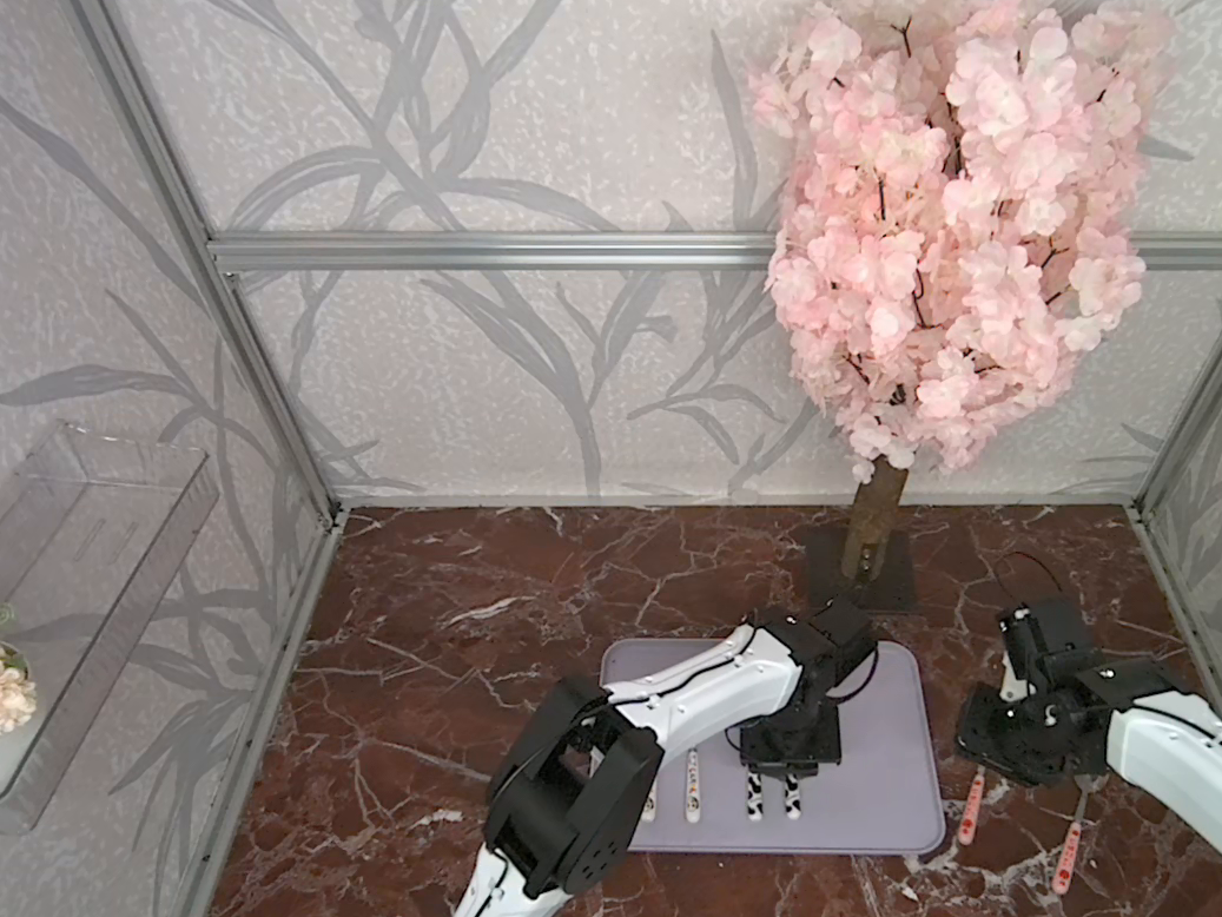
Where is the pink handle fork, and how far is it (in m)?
(966, 836), 0.910 m
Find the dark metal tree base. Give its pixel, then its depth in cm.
(831, 588), 113.1 cm
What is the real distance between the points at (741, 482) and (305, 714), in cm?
64.6
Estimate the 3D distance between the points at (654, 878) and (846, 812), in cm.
21.4
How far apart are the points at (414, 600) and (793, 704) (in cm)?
60.8
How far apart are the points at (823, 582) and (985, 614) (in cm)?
21.1
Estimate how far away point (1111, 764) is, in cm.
61.4
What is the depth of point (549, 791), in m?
0.594
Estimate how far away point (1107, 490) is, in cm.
127.7
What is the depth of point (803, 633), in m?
0.742
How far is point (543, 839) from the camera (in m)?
0.582
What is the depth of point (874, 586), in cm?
113.4
